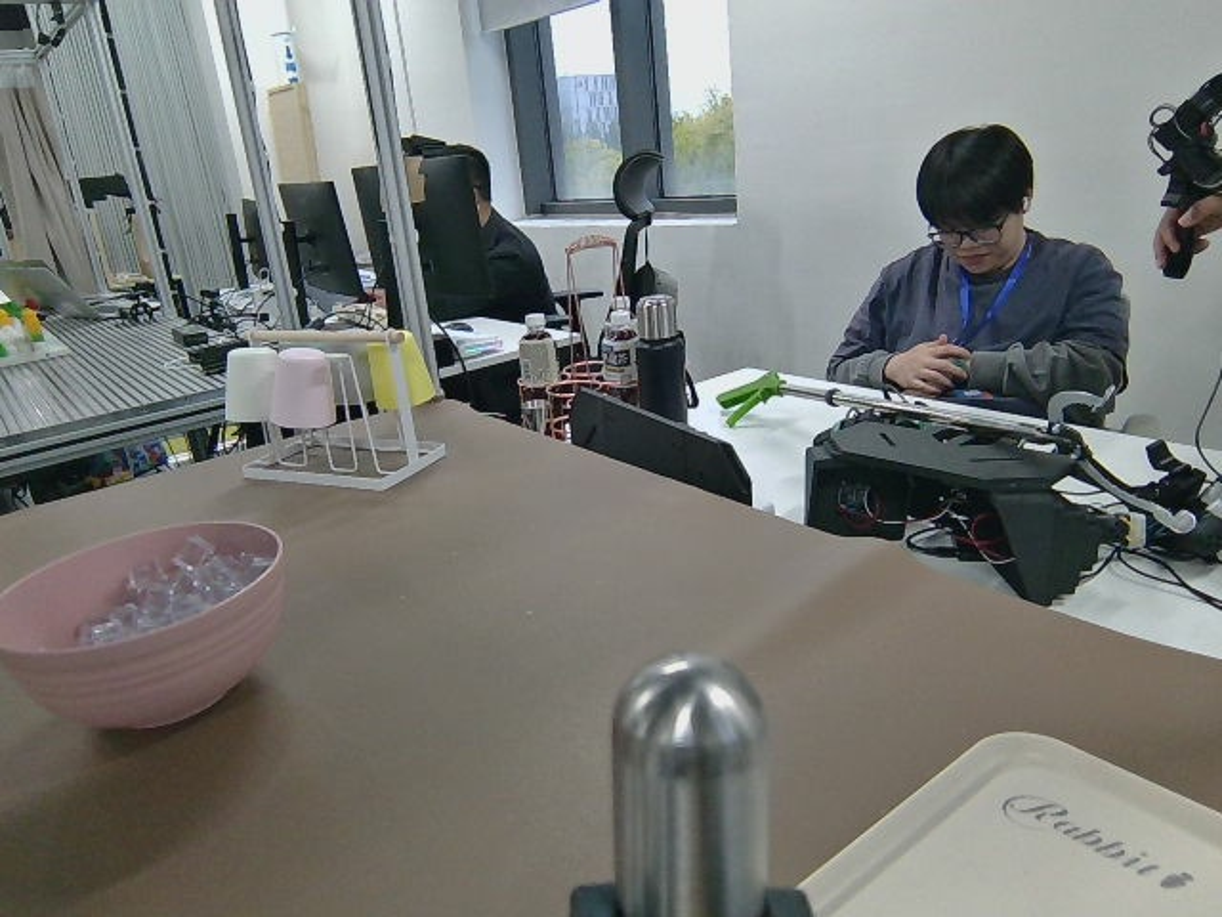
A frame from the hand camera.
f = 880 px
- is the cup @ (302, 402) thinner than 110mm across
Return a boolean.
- True
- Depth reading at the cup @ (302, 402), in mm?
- About 1049mm.
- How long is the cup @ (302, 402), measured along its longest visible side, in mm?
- About 95mm.
